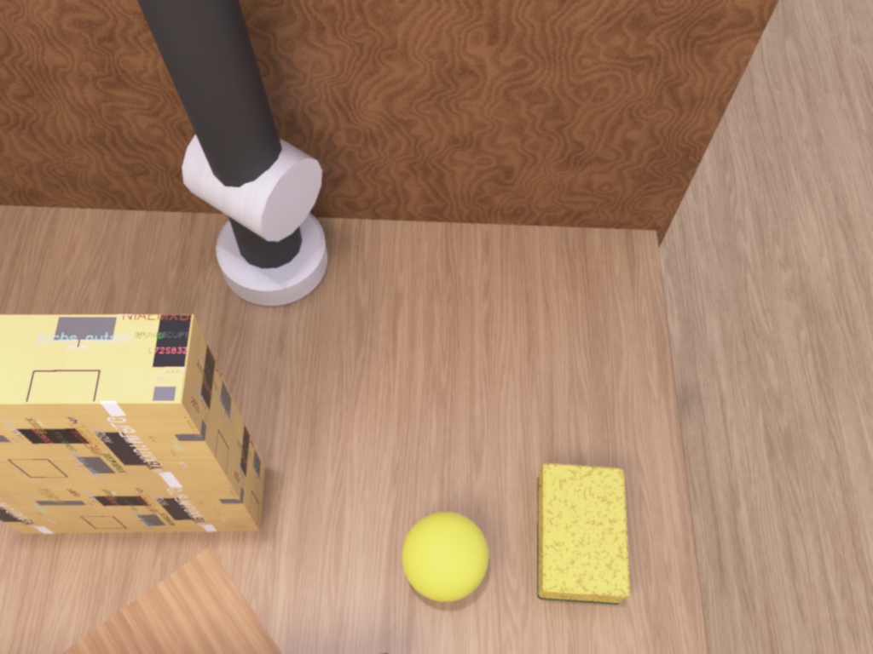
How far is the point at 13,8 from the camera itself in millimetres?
603

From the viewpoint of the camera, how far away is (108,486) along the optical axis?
56.3 cm

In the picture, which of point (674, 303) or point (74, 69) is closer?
point (74, 69)

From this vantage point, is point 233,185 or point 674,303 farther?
point 674,303

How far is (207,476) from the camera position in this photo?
0.548 meters

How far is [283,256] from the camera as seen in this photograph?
0.743m

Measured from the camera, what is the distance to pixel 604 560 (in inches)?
25.07

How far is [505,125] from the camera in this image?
0.700 meters

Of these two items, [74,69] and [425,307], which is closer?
[74,69]

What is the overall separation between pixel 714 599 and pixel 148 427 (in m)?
1.214

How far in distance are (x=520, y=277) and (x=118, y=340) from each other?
431mm

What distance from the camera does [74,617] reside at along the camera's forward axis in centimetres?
63.8

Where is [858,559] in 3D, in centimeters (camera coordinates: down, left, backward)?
(41.0, -74.2, -145.8)

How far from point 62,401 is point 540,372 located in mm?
427

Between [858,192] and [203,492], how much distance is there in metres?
1.729

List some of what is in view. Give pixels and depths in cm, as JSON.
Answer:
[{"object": "box", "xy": [120, 428], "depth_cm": 47.0}, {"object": "sponge", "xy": [581, 534], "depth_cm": 64.6}]

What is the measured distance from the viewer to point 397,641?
638 mm

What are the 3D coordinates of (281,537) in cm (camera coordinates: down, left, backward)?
(17.1, 12.5, -67.3)
